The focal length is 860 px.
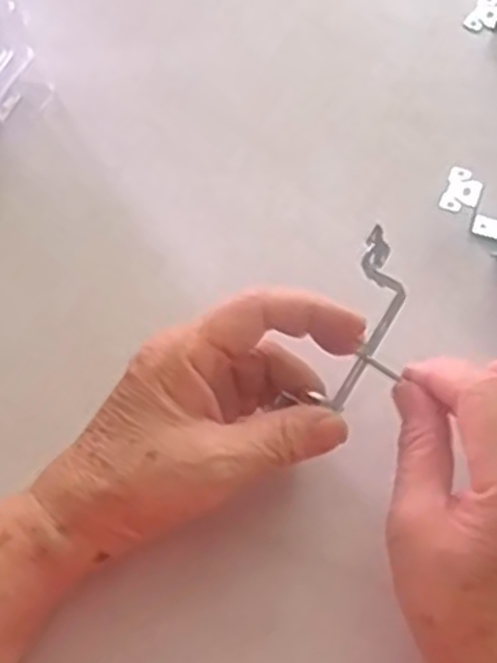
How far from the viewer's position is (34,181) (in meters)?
0.507

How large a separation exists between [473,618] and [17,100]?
398 mm

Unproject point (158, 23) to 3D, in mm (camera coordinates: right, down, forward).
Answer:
(-58, -199, 568)

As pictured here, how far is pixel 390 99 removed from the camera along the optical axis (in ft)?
1.732

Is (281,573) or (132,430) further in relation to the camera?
(281,573)

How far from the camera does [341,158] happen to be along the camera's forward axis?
509 millimetres

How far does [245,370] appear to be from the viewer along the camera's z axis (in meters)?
0.401

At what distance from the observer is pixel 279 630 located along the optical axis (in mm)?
372

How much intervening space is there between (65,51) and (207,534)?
32.4 cm

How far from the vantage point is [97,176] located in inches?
20.10

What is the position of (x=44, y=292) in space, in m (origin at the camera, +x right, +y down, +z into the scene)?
(-0.110, -0.021, 0.474)

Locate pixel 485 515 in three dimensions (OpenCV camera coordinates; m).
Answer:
(0.088, 0.068, 0.310)

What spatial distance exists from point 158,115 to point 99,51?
0.063 meters

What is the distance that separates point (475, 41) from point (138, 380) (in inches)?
13.45

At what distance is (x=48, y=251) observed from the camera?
0.486 meters

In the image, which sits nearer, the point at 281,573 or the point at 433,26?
the point at 281,573

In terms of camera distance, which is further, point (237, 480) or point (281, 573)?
point (281, 573)

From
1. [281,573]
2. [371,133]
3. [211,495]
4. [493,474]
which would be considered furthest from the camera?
[371,133]

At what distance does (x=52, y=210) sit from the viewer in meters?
0.497

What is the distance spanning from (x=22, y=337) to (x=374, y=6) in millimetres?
312

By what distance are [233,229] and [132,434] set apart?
0.180 metres

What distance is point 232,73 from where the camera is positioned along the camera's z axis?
0.546 m

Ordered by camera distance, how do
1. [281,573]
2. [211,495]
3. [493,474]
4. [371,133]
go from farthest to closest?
[371,133] > [281,573] > [211,495] > [493,474]
